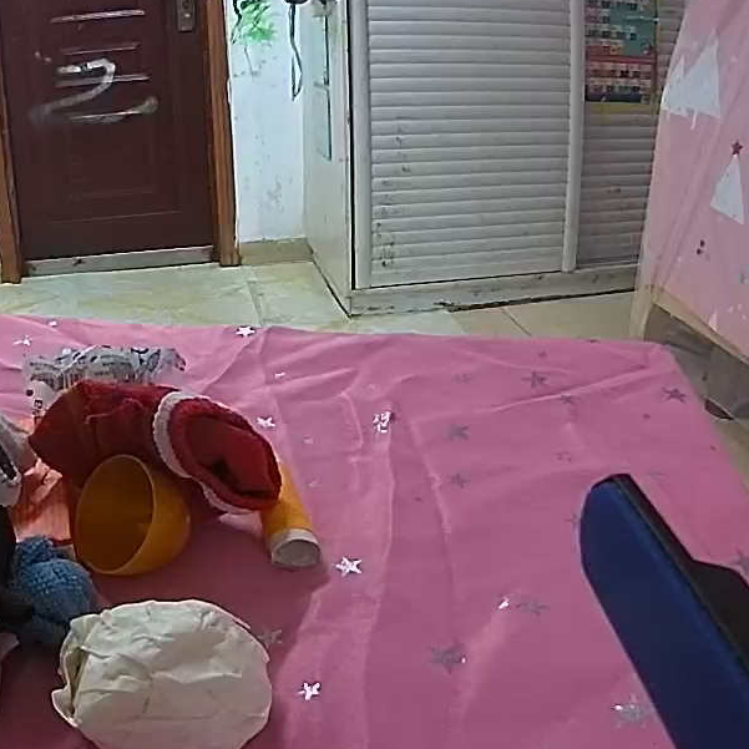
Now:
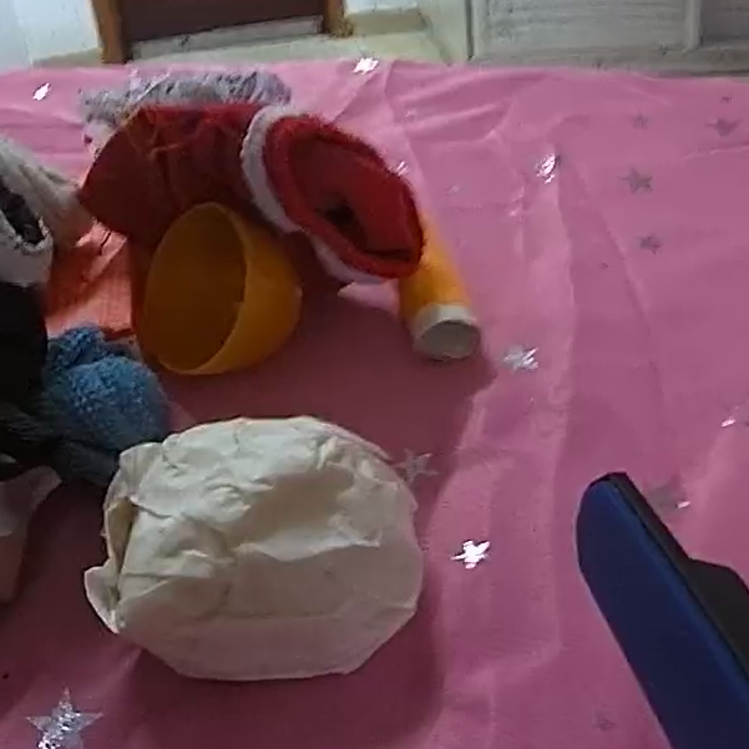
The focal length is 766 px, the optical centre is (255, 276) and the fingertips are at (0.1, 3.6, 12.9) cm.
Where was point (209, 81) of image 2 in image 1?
[124, 354]
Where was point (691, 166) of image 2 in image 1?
[502, 415]
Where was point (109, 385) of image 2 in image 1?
[60, 577]
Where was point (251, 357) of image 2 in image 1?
[154, 563]
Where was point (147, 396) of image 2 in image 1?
[84, 586]
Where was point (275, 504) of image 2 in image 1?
[176, 649]
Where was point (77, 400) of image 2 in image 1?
[38, 586]
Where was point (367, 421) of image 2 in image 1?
[235, 606]
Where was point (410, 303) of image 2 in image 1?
[269, 528]
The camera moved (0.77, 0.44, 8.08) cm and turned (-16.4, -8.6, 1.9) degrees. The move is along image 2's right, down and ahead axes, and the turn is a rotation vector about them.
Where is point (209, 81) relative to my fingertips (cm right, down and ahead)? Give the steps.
Match in image 1: (124, 354)
Lens distortion: too large to triangulate
Depth by eye: about 24.4 cm
Right of the camera: about -1.5 cm
Down from the camera: about -6.4 cm
Offset = (right, down, depth) - fingertips = (-1.5, -6.4, 24.4) - (0.1, 3.6, 12.9) = (-1.6, -10.0, 11.5) cm
Would closing now pinch that exact spot? no
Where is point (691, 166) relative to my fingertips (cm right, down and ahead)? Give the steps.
Match in image 1: (502, 415)
Lens distortion: too large to triangulate
Depth by eye: about 24.9 cm
Right of the camera: about 16.2 cm
Down from the camera: about -4.1 cm
Offset = (right, down, depth) - fingertips = (16.2, -4.1, 24.9) - (0.1, 3.6, 12.9) = (16.1, -7.7, 12.0) cm
Would closing now pinch that exact spot? no
